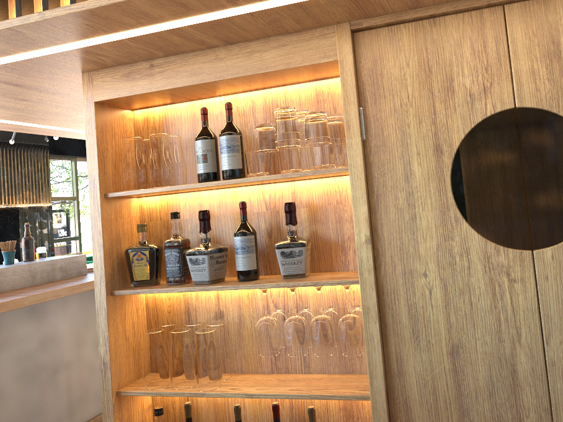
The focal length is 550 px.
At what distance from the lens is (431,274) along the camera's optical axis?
1.77 m

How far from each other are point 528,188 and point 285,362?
1.13 meters

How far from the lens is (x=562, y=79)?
1.59 meters

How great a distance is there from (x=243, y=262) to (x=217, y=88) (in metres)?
0.68

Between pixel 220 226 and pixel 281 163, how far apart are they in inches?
17.6

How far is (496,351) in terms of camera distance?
5.59ft

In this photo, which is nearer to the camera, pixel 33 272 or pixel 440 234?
pixel 440 234

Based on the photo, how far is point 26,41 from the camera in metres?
1.79

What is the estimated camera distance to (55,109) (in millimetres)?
2879

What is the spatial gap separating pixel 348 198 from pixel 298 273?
34 centimetres

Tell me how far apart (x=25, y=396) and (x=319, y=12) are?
128 inches

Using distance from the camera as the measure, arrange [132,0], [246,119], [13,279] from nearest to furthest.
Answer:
[132,0], [246,119], [13,279]

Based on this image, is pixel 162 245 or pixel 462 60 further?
pixel 162 245

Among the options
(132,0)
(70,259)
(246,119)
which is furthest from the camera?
(70,259)

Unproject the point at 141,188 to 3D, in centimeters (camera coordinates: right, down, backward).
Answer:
(-54, -9, -219)

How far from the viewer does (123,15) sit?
161 centimetres

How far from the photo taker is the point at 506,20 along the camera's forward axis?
1642mm

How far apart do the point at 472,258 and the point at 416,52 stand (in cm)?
69

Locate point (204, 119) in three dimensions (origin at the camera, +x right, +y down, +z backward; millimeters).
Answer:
(-299, -357, -2139)

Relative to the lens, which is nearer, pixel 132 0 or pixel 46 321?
pixel 132 0

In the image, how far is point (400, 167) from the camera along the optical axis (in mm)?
1787

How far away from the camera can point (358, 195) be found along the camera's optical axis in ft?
5.97

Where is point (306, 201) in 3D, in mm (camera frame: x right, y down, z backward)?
(98, -39, -2140)
